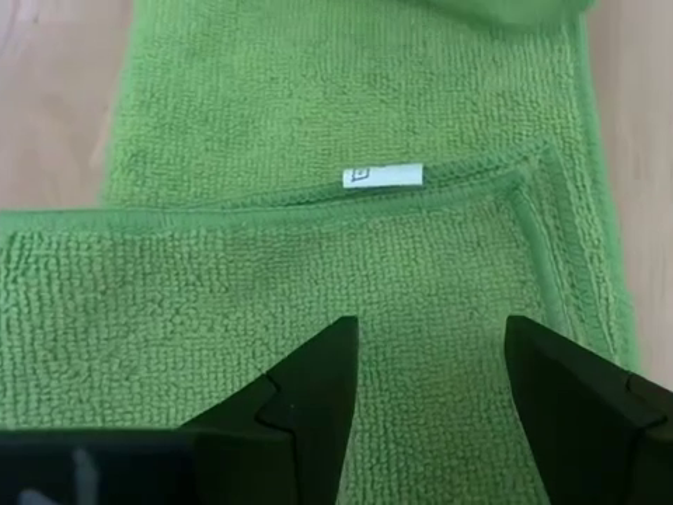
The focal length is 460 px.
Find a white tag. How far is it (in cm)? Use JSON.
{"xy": [382, 177], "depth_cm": 13.0}
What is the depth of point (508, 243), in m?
0.124
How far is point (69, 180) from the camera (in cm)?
13.7
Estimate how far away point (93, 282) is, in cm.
12.5
